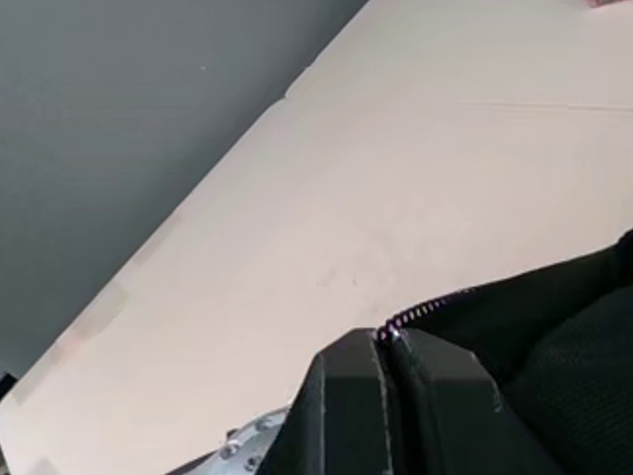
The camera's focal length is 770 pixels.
From where the picture was taken, the spot at (534,297) is about 12 centimeters away.
From where the picture was taken, the spot at (289,466) is about 7 centimeters away.
From where the picture was taken, the spot at (316,116) is about 66 centimeters away.
